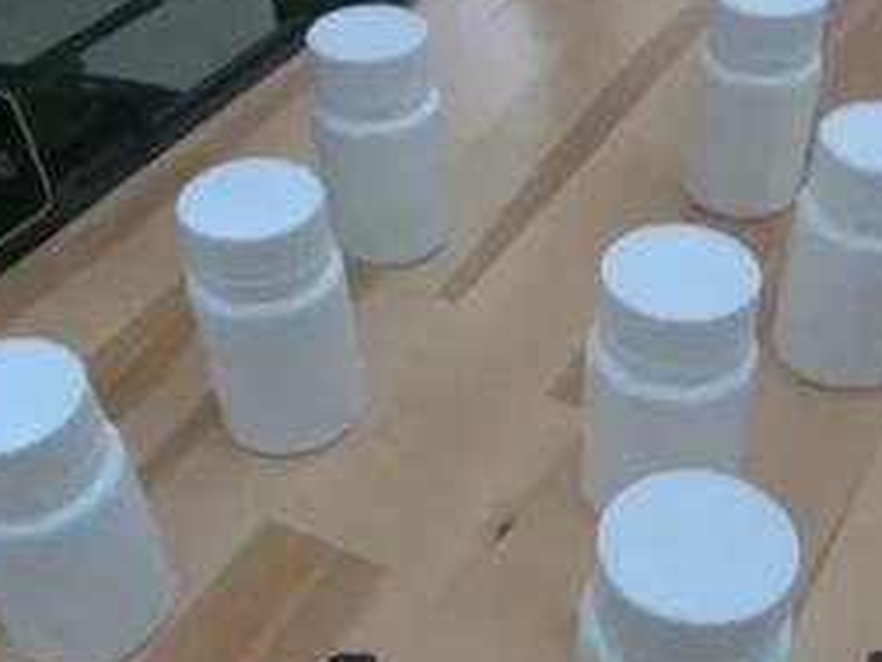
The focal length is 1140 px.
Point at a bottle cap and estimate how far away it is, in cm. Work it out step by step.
Position in the image: (365, 50)
Edges: (308, 66), (430, 57)
Size in pixels = sqrt((430 - 308)**2 + (66 - 57)**2) = 122 px
Physical size ~ 3.5 cm
Distance = focal length * physical size / size in pixels = 1140 * 3.5 / 122 = 32.7 cm
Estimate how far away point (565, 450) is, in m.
0.313
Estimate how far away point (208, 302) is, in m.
0.279
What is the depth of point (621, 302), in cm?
24.7
